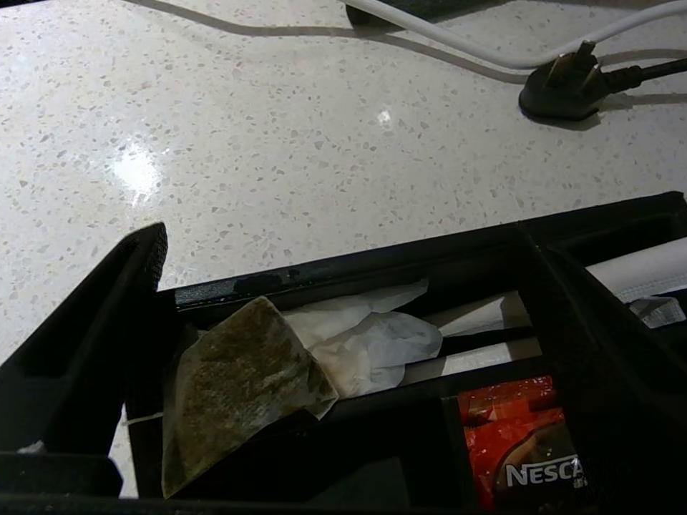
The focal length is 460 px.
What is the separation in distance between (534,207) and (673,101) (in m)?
0.113

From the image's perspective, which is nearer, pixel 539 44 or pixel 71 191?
pixel 71 191

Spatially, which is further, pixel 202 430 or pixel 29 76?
pixel 29 76

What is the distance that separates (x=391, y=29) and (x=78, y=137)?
0.605 ft

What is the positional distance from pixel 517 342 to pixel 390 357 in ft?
0.131

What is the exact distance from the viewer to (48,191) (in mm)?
216

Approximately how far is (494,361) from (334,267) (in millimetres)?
54

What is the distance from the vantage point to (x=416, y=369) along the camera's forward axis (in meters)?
0.132

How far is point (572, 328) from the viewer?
0.095 m

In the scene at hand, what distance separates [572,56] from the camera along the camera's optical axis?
23.6 centimetres

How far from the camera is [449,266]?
0.428 ft

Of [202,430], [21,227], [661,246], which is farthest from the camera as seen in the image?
[21,227]

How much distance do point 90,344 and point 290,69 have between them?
0.214m

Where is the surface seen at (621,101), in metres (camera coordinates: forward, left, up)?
(0.271, -0.155, 0.087)

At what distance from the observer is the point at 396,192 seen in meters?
0.236

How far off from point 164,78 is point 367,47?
115 millimetres

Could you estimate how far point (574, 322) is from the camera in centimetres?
9.5

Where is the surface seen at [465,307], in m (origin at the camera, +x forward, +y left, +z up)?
(0.145, -0.037, -0.015)

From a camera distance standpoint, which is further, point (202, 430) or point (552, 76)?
point (552, 76)

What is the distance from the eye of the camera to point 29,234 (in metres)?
0.207

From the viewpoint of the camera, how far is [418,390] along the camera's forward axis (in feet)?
0.400

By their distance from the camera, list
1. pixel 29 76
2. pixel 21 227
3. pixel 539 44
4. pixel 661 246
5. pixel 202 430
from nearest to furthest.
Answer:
1. pixel 202 430
2. pixel 661 246
3. pixel 21 227
4. pixel 29 76
5. pixel 539 44

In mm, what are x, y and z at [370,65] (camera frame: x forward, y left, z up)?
(259, -14, 107)
